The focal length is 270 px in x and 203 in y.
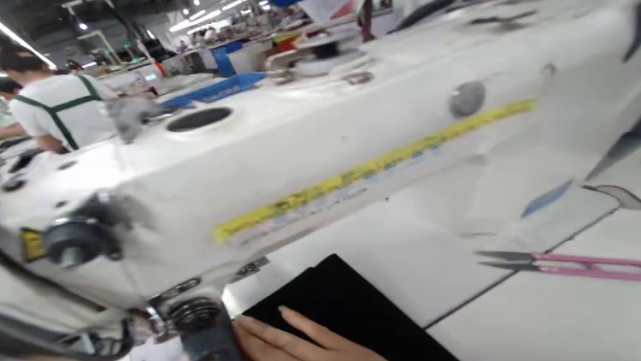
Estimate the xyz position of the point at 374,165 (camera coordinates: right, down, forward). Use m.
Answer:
(0.022, -0.009, 0.131)

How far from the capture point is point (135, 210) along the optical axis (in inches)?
2.96

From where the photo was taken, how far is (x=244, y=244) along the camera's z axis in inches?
4.36

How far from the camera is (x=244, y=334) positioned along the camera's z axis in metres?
0.193

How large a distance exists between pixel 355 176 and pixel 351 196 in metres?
0.015

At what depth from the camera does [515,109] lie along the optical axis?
0.553ft

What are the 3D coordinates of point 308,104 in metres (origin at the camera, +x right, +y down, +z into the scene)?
(-0.006, -0.039, 0.110)

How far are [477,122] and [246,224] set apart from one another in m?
0.126

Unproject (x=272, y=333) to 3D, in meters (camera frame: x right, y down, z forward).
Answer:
(-0.036, 0.156, 0.195)

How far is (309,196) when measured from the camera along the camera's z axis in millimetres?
117

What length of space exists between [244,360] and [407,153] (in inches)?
8.19

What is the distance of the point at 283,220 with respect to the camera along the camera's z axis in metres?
0.116

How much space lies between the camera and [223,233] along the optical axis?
99mm

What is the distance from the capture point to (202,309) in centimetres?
11.5

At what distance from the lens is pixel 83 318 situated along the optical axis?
81 mm
